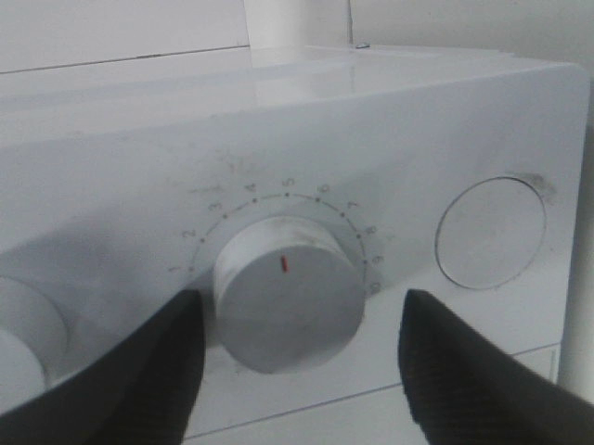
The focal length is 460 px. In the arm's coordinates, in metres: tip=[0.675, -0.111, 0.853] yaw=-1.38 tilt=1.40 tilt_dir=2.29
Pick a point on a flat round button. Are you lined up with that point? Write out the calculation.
Flat round button: at (488, 234)
Where the gripper would land if it went straight down: (297, 325)
Offset right in the image: about -0.016 m (measured parallel to the ground, though from here the point appears right of the landing spot)
Offset up in the image: about 0.004 m
Image right, in the arm's axes = (cos(yaw), sin(yaw)) = (cos(-1.38), sin(-1.38)) = (0.190, -0.982)
Image up, in the arm's axes = (-sin(yaw), cos(yaw)) = (0.982, 0.190)
Move = offset right * image right + offset up * image up = -0.016 * (0.190, -0.982) + 0.004 * (0.982, 0.190) = (0.001, 0.016) m
Goal = tip + move = (0.675, -0.111) + (0.001, 0.016) = (0.676, -0.095) m
Distance to move = sqrt(0.001^2 + 0.016^2) = 0.016 m
Lined up (within 0.02 m)? 0.016 < 0.02, so yes
